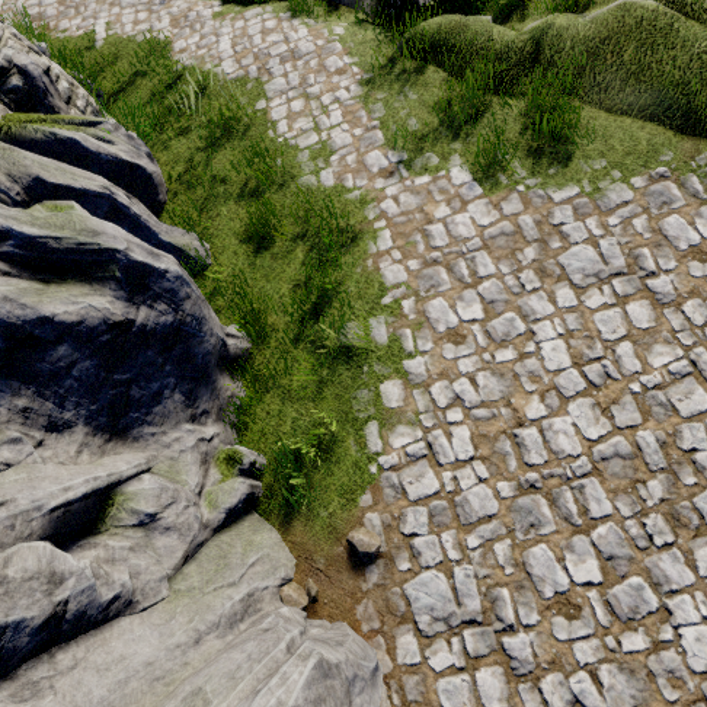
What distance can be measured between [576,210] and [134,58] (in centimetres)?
984

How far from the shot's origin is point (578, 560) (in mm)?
4280

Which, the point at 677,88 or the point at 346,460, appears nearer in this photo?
the point at 346,460

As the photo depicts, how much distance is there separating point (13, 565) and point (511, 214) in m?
5.77

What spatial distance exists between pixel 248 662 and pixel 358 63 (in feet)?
28.2

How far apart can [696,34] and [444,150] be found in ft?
10.5

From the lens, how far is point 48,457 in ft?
11.3

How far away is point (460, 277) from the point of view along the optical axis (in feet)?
18.2

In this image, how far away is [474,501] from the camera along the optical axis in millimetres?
4583

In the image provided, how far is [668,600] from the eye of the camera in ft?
13.3

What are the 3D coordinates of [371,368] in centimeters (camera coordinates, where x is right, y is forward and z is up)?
(21, 524, -18)

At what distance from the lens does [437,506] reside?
4.60 m

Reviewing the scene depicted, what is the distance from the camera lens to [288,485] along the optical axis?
475cm

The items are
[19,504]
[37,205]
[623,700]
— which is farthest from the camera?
[37,205]

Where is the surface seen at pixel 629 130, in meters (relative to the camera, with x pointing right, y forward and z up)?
(3.43, 5.79, 2.77)

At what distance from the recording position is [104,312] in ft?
12.1

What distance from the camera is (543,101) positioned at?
6131 millimetres

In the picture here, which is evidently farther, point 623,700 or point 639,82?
point 639,82

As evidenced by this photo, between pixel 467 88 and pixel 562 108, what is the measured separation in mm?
1329

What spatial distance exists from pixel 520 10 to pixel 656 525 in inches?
318

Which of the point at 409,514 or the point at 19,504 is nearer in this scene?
the point at 19,504

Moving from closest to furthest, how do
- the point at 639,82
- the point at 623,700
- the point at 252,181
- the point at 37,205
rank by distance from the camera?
the point at 623,700, the point at 37,205, the point at 639,82, the point at 252,181

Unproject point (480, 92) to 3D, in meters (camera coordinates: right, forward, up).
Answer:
(1.77, 6.48, 3.62)
